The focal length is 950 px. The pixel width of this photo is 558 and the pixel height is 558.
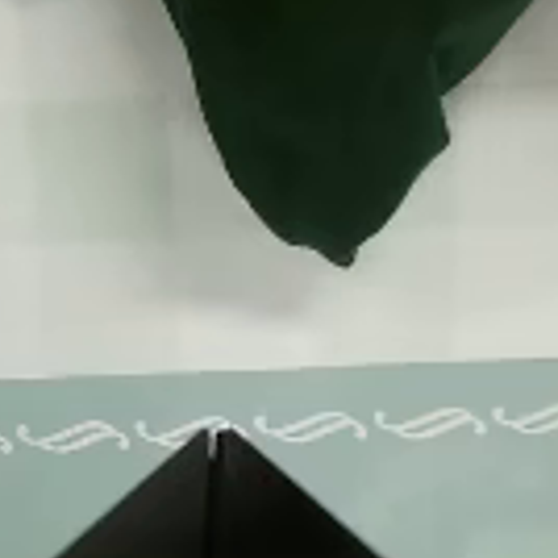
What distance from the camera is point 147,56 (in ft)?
0.87

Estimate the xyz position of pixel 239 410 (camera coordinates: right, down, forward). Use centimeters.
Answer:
(-1.2, 4.0, 29.4)

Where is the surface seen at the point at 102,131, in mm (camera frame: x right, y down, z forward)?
(-51, -42, 271)

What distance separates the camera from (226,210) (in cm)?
27.9

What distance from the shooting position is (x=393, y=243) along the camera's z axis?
284mm

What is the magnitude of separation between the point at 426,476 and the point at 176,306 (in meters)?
0.10

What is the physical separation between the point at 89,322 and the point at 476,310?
11.6cm

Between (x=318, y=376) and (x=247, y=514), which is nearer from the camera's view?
(x=247, y=514)

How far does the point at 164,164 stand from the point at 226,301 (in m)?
0.04

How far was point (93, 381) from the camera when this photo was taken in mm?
289

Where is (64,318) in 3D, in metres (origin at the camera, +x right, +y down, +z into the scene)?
(-0.065, 0.012, 0.284)

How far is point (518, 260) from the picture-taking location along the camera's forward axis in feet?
0.95

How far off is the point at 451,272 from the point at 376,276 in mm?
22

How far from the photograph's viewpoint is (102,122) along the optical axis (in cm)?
27.0

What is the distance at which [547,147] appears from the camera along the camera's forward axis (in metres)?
0.28

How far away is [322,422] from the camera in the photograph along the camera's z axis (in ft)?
0.97

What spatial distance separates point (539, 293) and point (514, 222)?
23mm

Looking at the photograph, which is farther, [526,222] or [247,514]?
[526,222]

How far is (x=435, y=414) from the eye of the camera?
298 mm

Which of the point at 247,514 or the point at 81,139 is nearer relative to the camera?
the point at 247,514

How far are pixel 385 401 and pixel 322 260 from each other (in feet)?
0.16
